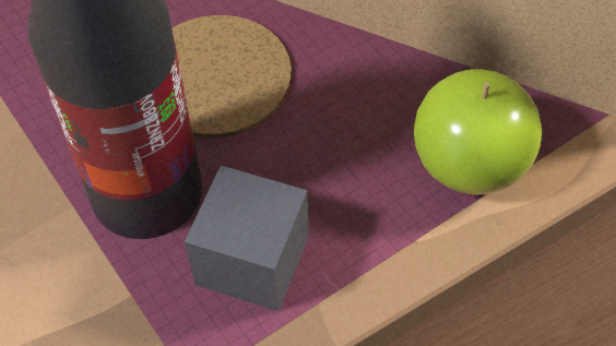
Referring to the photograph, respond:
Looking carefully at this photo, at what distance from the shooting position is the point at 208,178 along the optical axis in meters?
0.553

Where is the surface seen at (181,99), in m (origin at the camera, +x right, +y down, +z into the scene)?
(-0.059, -0.034, 0.474)

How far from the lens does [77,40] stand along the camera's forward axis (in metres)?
0.407

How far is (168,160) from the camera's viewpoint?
0.487 metres

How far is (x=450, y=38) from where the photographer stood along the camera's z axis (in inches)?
22.81

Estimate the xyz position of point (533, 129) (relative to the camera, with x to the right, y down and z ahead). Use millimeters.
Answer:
(114, -22, 508)

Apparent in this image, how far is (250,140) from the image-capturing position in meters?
0.566

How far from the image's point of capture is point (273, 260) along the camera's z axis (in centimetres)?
47.4

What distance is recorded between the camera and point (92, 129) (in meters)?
0.450

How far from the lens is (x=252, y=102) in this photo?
0.575 m

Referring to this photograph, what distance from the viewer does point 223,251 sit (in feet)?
1.564
